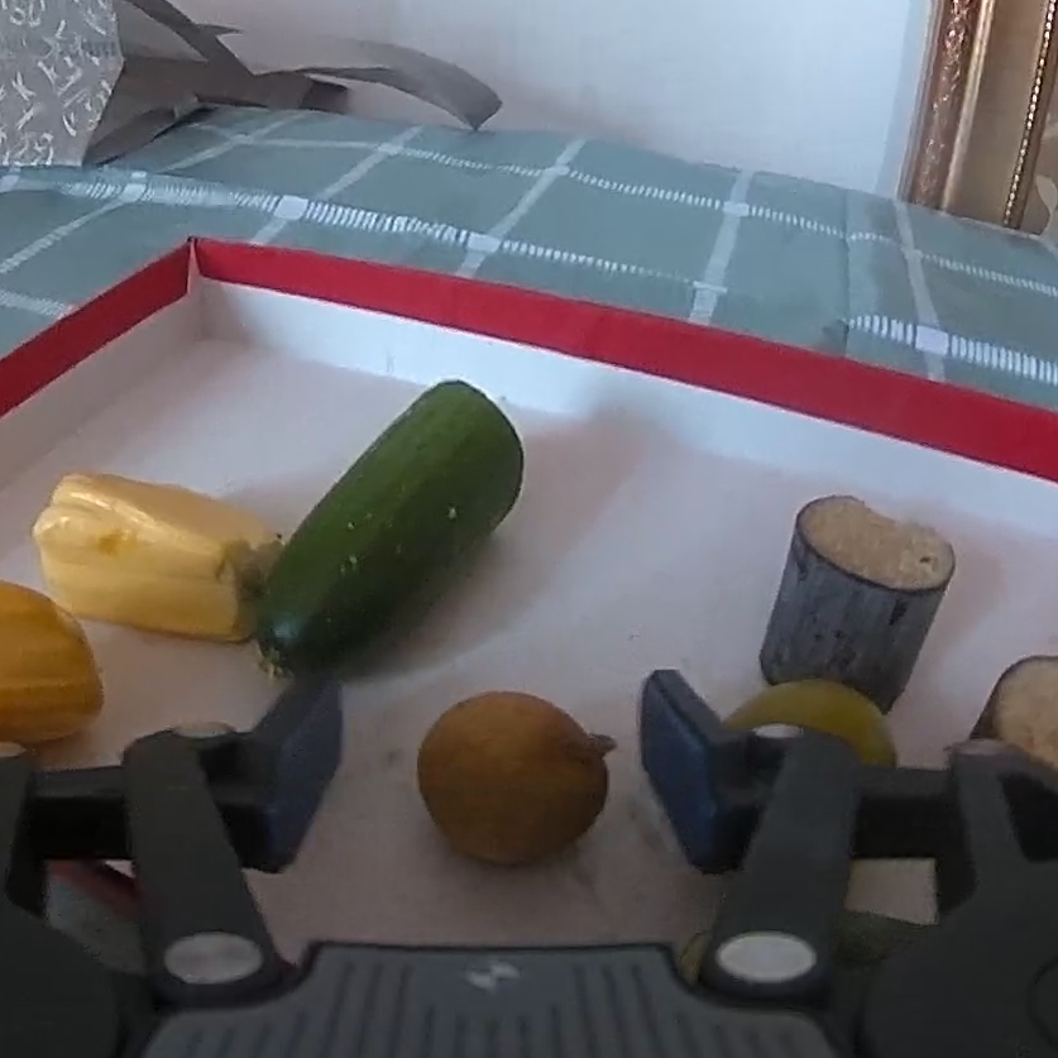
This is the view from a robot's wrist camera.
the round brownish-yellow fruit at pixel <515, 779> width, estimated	3.1 cm.
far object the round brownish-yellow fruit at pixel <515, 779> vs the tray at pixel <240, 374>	The tray.
